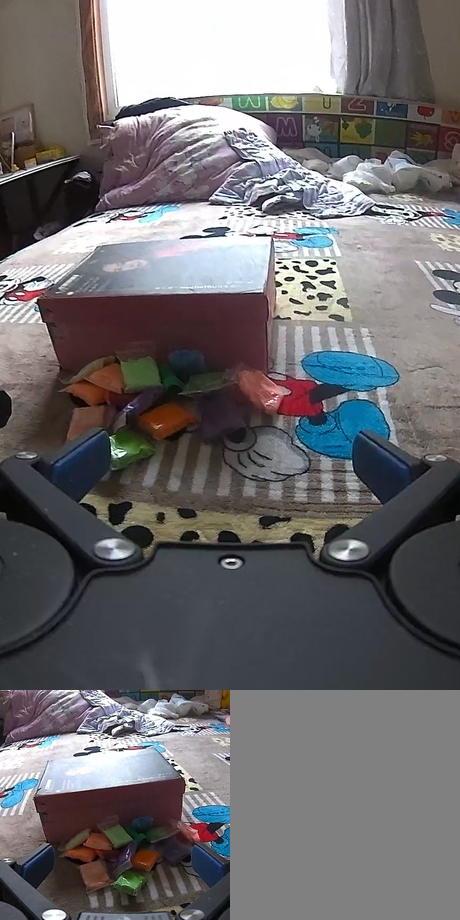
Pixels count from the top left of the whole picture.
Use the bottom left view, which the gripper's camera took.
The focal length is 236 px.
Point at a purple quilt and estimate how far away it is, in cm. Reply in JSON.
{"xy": [56, 706], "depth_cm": 133.5}
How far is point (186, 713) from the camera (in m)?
1.59
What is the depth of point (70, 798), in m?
0.41
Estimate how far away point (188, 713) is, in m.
1.62
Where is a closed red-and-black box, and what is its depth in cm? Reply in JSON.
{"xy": [110, 791], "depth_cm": 41.5}
